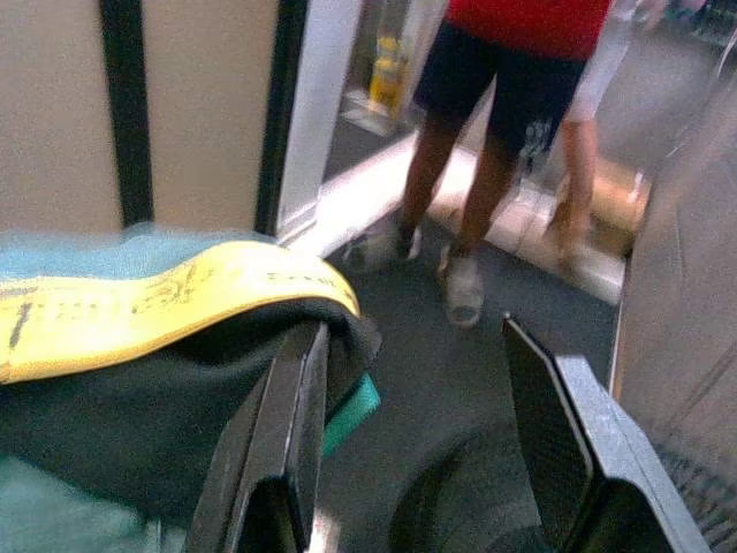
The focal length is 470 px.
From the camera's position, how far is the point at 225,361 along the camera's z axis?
0.116 metres

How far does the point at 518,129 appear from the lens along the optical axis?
102.8 cm

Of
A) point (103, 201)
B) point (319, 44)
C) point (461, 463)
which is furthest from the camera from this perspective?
point (319, 44)

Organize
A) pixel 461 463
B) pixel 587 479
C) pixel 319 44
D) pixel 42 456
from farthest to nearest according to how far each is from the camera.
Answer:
pixel 319 44
pixel 461 463
pixel 42 456
pixel 587 479

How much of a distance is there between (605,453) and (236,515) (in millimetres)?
53

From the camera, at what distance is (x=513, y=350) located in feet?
0.334

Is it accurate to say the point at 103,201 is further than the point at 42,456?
Yes

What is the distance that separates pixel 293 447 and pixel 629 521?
0.165 feet

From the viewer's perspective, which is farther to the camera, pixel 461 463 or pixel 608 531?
pixel 461 463

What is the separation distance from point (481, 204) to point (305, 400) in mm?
1181

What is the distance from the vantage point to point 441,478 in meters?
0.430

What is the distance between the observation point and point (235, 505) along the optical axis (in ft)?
0.211

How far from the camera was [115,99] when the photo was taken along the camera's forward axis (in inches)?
27.72

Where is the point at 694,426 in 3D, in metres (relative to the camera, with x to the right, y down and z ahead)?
(0.558, 0.257, 0.790)

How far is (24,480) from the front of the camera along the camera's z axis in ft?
0.368

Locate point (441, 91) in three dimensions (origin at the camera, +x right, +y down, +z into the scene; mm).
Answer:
(168, -420, 1056)

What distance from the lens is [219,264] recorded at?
12.8 cm

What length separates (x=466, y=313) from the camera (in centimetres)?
124.4

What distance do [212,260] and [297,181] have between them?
103.9 cm

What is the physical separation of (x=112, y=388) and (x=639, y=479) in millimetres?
114

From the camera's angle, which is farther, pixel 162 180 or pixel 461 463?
pixel 162 180

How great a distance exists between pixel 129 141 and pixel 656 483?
0.853 meters

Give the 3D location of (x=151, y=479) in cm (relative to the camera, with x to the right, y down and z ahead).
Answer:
(-5.4, 5.1, 11.7)
